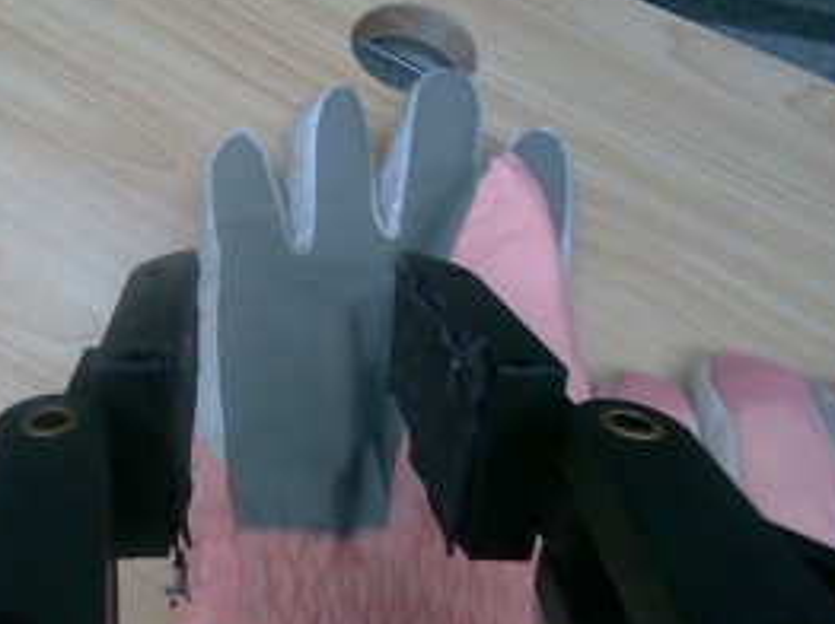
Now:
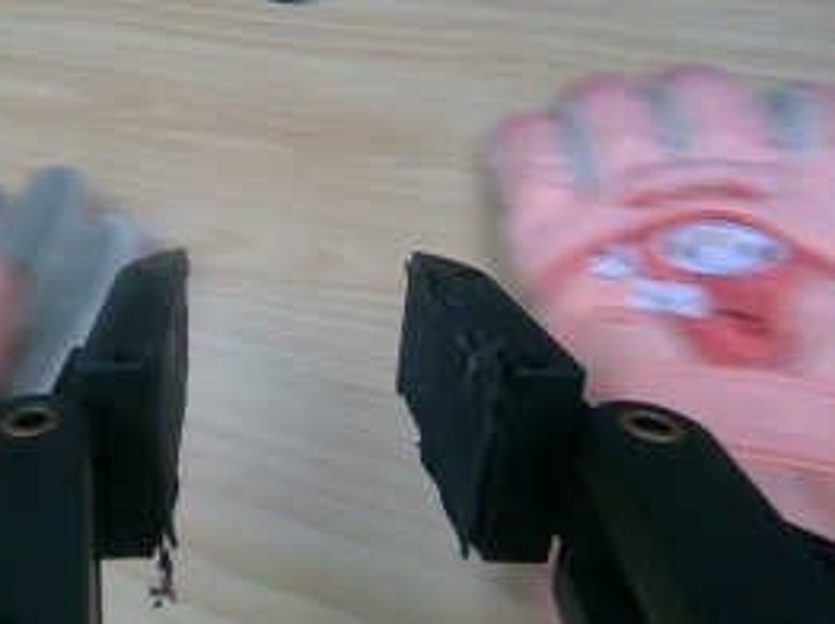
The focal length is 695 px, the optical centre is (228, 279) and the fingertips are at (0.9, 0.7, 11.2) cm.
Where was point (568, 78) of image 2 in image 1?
[711, 331]
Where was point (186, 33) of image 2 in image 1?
[251, 80]
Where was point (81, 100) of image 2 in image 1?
[93, 131]
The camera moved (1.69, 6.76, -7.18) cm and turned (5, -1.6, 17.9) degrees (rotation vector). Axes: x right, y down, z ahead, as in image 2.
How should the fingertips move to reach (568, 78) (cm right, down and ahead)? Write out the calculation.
Match in image 1: (711, 331)
Lens distortion: small
Corrected for the turn = (711, 331) rotated by (-5, 1.6, -17.9) degrees = (742, 235)
Disparity in x = 742 − 568 = 174 px
Pixels from centre = 742 − 228 = 514 px
Depth = (focal length × move right − pixels from centre × move ahead) / disparity = (695 × 1.69 − 514 × (-7.18)) / 174 = (1174.55 − (-3690.52)) / 174 = 4865.07 / 174 = 28.0 cm
Right of the camera ≈ 13.8 cm
Down from the camera ≈ -8.2 cm
Offset = (right, down, depth) − fingertips = (13.8, -8.2, 28.0) − (0.9, 0.7, 11.2) = (12.9, -8.9, 16.8) cm
Between the fingers? no
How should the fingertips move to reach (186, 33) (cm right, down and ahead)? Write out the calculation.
Match in image 1: (251, 80)
Lens distortion: small
Corrected for the turn = (251, 80) rotated by (-5, 1.6, -17.9) degrees = (218, 143)
Disparity in y = 143 − 33 = 110 px
Pixels from centre = 143 − 279 = -136 px
Depth = (focal length × move down − pixels from centre × move ahead) / disparity = (695 × 6.76 − (-136) × (-7.18)) / 110 = (4698.2 − 976.48) / 110 = 3721.72 / 110 = 33.8 cm
Right of the camera = (x − centre x) × depth / focal length = (186 − 228) × 33.8 / 695 = -2.0 cm
Down from the camera = (y − centre y) × depth / focal length = (33 − 279) × 33.8 / 695 = -12.0 cm
Offset = (right, down, depth) − fingertips = (-2.0, -12.0, 33.8) − (0.9, 0.7, 11.2) = (-2.9, -12.7, 22.6) cm
Between the fingers? no
